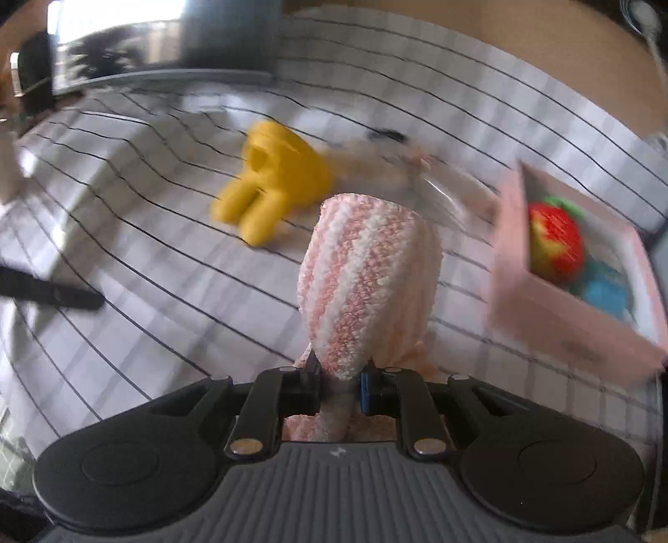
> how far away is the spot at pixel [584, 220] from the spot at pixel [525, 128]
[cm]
~13.9 cm
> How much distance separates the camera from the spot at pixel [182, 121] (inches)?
Around 14.0 in.
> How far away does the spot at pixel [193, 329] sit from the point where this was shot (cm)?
It's roughly 21.3 cm from the lens.
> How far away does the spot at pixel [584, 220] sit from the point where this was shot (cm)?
About 28.6 cm.
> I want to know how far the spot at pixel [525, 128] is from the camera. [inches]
12.3 in or so.
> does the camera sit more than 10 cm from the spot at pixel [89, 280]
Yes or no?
Yes.
